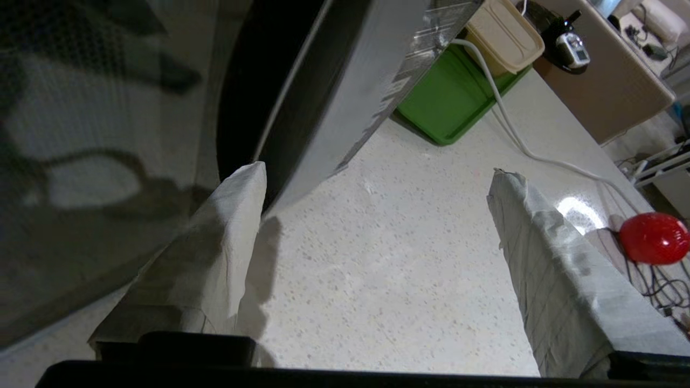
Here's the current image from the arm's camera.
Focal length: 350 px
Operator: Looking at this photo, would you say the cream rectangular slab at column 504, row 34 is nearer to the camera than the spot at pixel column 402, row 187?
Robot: nope
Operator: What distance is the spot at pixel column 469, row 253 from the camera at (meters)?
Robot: Depth: 0.365 m.
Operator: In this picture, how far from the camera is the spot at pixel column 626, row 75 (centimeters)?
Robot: I'd say 106.3 cm.
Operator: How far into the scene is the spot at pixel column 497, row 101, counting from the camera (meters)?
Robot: Estimated at 0.462 m.
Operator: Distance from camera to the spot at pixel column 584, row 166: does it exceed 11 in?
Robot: yep
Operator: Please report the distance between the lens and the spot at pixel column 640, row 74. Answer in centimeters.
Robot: Approximately 104.5 cm.
